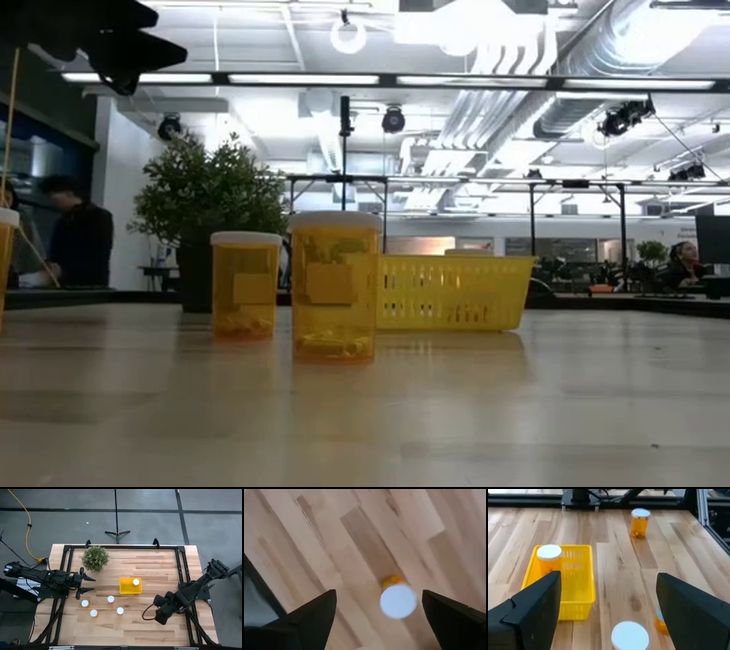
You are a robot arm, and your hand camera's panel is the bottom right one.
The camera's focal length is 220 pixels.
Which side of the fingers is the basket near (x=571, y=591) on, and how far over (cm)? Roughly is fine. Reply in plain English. The sideways correction needed to align the end effector with the basket near (x=571, y=591) is 5 centimetres to the left.
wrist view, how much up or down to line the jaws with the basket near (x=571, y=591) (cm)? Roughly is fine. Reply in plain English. In the eye-in-hand camera, the up/down gap between the gripper's aim and the basket near (x=571, y=591) is 17 centimetres down.
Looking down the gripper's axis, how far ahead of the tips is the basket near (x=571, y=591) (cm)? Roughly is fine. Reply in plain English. Along the gripper's pointing direction, the basket near (x=571, y=591) lies ahead of the fingertips by 26 centimetres.
